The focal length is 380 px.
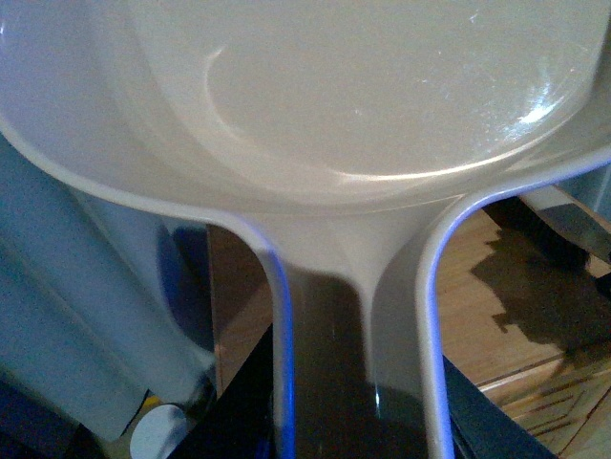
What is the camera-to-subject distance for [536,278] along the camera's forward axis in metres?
0.421

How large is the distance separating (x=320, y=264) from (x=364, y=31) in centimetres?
11.4

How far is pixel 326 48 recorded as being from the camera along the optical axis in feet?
0.513

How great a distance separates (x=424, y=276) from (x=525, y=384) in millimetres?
366

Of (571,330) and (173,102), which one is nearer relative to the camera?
(173,102)

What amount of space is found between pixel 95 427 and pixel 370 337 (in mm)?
924

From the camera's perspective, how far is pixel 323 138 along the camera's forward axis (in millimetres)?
155

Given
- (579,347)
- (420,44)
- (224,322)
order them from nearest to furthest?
(420,44) → (579,347) → (224,322)

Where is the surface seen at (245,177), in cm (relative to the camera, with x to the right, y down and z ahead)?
(-2.4, -2.3, 15.6)

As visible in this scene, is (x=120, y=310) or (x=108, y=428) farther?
(x=108, y=428)

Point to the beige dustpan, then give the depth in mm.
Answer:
[363, 96], 153 mm

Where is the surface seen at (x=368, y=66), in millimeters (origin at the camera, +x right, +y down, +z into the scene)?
(26, -68, 153)

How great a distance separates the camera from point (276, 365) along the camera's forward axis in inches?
2.76

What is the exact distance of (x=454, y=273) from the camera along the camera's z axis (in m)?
0.450

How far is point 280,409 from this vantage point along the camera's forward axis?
68mm

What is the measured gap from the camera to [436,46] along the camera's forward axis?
0.149 metres

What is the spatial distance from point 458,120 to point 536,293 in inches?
13.45

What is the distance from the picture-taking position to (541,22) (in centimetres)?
14.3
